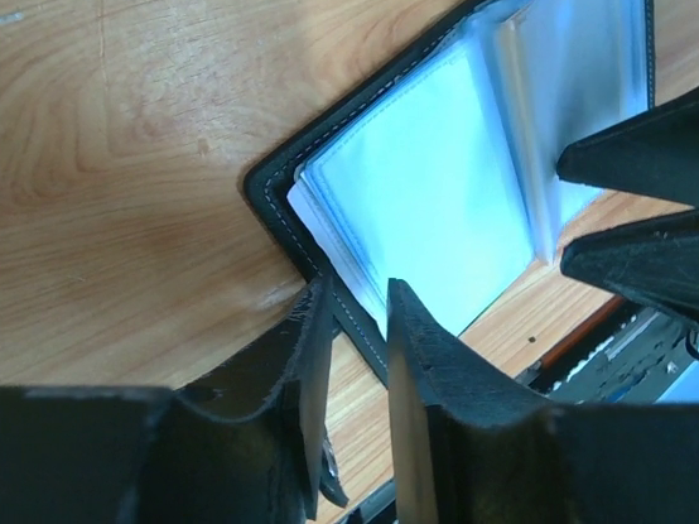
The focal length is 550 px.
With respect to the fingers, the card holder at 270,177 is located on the left.
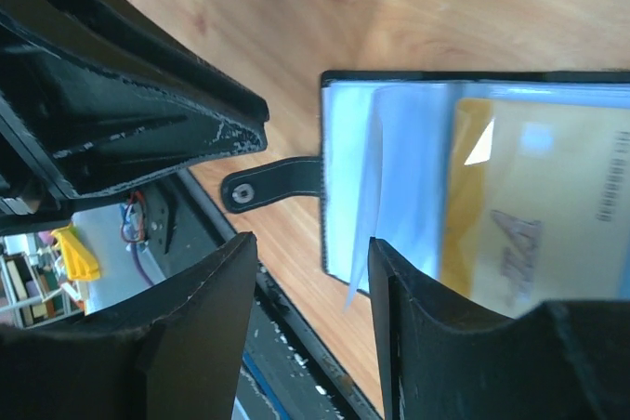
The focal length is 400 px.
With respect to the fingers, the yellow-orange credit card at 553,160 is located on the right.
